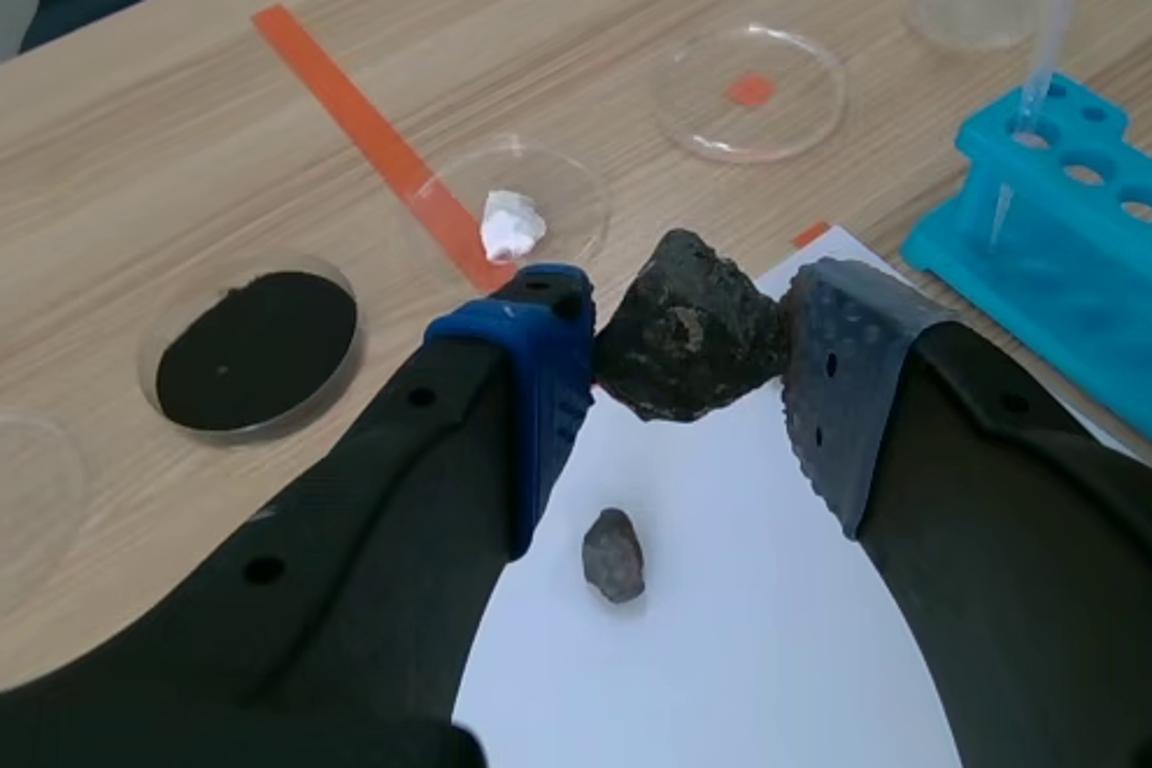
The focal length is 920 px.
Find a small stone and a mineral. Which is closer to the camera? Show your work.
Small stone: at (613, 552), depth ~ 28.7 cm
Mineral: at (676, 343), depth ~ 13.8 cm
Compare the depths: 13.8 < 28.7
Closer: mineral
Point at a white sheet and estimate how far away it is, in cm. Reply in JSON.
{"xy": [722, 666], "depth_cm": 28.1}
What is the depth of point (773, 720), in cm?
27.0
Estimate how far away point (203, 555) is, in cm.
31.8
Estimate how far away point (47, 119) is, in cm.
46.9
